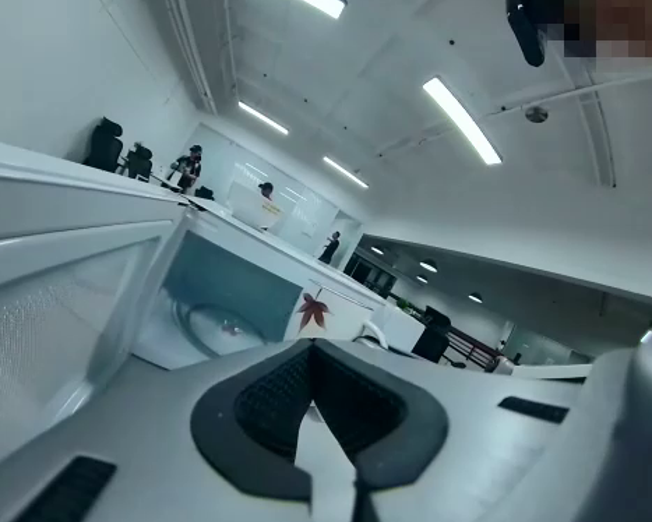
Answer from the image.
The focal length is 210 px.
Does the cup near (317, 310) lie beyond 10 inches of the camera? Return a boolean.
false

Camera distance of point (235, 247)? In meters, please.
0.240 meters

